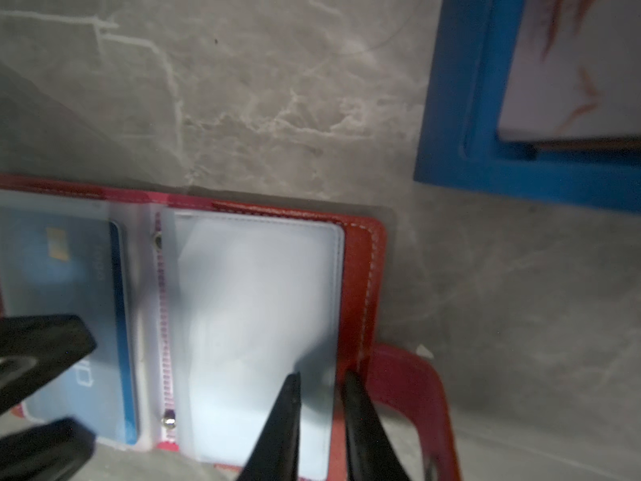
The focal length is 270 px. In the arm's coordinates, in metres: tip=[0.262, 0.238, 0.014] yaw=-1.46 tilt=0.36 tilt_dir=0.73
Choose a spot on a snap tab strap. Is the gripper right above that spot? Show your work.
Snap tab strap: at (406, 383)
Going straight down, the gripper lands at: (318, 383)
Error right in the image ≈ 0.029 m
Error up in the image ≈ 0.002 m
Image right, in the arm's axes = (cos(yaw), sin(yaw)) = (cos(-1.46), sin(-1.46)) = (0.111, -0.994)
Image up, in the arm's axes = (-sin(yaw), cos(yaw)) = (0.994, 0.111)
Move = error right × image right + error up × image up = 0.029 × (0.111, -0.994) + 0.002 × (0.994, 0.111) = (0.005, -0.029) m
Goal = tip + move = (0.262, 0.238) + (0.005, -0.029) = (0.267, 0.209) m
Length of the move = √(0.005² + (-0.029)²) = 0.029 m
Lined up (within 0.02 m)? 0.029 ≥ 0.02, so no
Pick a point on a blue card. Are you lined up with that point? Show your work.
Blue card: at (64, 267)
Going straight down, the gripper lands at: (318, 383)
Error right in the image ≈ -0.090 m
Error up in the image ≈ 0.038 m
Image right, in the arm's axes = (cos(yaw), sin(yaw)) = (cos(-1.46), sin(-1.46)) = (0.111, -0.994)
Image up, in the arm's axes = (-sin(yaw), cos(yaw)) = (0.994, 0.111)
Move = error right × image right + error up × image up = -0.090 × (0.111, -0.994) + 0.038 × (0.994, 0.111) = (0.028, 0.094) m
Goal = tip + move = (0.262, 0.238) + (0.028, 0.094) = (0.290, 0.332) m
Length of the move = √(0.028² + 0.094²) = 0.098 m
Lined up (within 0.02 m)? 0.098 ≥ 0.02, so no
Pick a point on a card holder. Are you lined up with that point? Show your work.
Card holder: at (359, 267)
Going straight down, the gripper lands at: (318, 383)
Error right in the image ≈ 0.012 m
Error up in the image ≈ 0.040 m
Image right, in the arm's axes = (cos(yaw), sin(yaw)) = (cos(-1.46), sin(-1.46)) = (0.111, -0.994)
Image up, in the arm's axes = (-sin(yaw), cos(yaw)) = (0.994, 0.111)
Move = error right × image right + error up × image up = 0.012 × (0.111, -0.994) + 0.040 × (0.994, 0.111) = (0.041, -0.007) m
Goal = tip + move = (0.262, 0.238) + (0.041, -0.007) = (0.303, 0.231) m
Length of the move = √(0.041² + (-0.007)²) = 0.042 m
Lined up (within 0.02 m)? 0.042 ≥ 0.02, so no
